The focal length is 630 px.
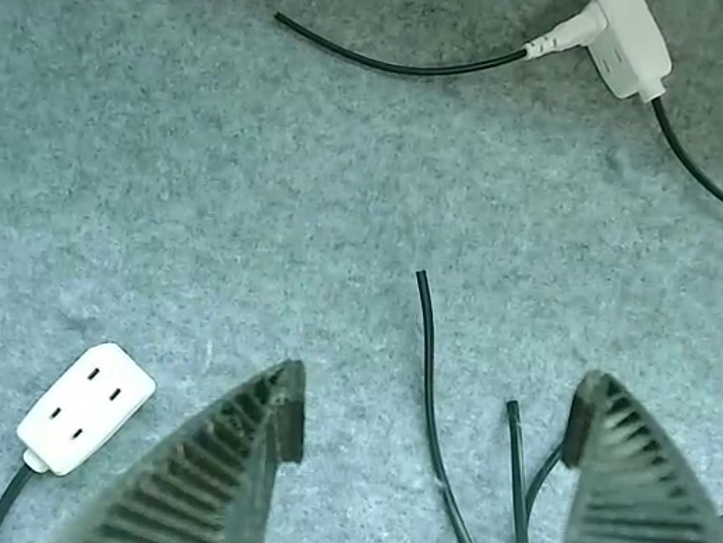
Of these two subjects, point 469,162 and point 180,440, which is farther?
point 469,162

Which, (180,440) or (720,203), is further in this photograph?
(720,203)

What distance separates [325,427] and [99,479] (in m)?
0.098

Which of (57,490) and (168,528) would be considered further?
(57,490)

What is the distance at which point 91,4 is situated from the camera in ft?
0.964

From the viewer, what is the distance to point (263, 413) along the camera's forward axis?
102mm

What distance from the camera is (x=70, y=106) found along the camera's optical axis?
286 millimetres

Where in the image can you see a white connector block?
[623, 43]

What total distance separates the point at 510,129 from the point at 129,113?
7.20 inches

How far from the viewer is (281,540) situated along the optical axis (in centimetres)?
27.5

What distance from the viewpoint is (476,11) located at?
1.041 ft

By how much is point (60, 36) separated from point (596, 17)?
25.3 cm

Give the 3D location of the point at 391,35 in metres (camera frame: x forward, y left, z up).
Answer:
(0.310, -0.015, 0.117)

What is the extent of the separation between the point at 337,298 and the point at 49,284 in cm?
12.7

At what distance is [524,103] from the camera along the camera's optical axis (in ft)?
1.031

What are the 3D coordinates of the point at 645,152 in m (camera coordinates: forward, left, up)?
(0.319, -0.143, 0.060)

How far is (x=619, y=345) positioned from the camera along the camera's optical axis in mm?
305

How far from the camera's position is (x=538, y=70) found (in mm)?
318
